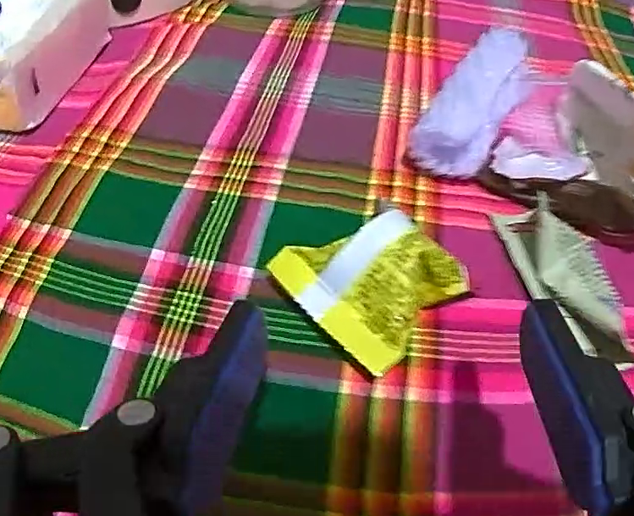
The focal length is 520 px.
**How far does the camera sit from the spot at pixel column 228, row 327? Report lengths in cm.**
11.1 centimetres

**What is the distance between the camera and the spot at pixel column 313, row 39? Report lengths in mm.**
291 millimetres

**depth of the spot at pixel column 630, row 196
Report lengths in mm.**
186 millimetres

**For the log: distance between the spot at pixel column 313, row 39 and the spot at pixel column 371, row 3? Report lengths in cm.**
7.2 centimetres

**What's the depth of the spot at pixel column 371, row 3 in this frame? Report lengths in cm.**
33.0 centimetres

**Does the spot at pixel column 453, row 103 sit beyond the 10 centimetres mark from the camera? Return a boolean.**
True

